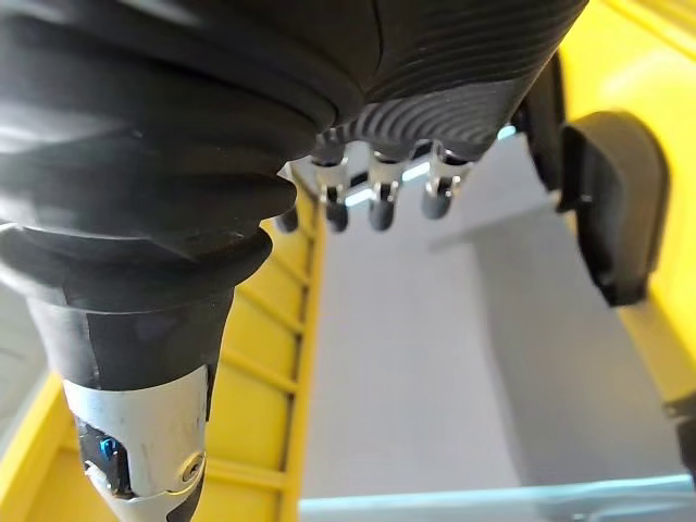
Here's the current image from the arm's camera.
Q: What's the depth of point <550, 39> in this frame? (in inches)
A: 2.7 in
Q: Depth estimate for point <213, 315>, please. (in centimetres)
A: 6.3 cm
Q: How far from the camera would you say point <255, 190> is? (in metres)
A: 0.060 m
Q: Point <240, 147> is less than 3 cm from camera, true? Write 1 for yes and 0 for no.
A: 0
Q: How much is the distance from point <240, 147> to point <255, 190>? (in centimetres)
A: 0.9 cm
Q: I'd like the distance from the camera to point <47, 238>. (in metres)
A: 0.047 m
